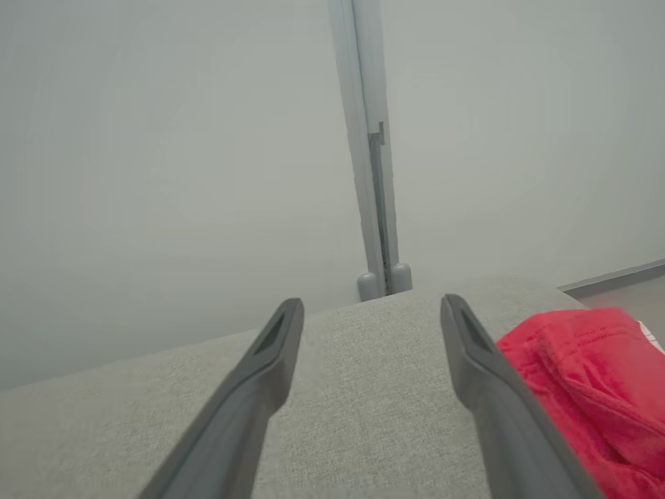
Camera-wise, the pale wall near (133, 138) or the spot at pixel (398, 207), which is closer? pale wall near (133, 138)
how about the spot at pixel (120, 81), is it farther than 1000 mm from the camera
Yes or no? No.
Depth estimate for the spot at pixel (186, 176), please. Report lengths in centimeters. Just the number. 55.0
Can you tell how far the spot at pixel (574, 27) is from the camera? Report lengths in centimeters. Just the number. 50.3
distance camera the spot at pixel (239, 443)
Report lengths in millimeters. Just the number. 63
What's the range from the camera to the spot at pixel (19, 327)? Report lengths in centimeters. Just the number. 62.6
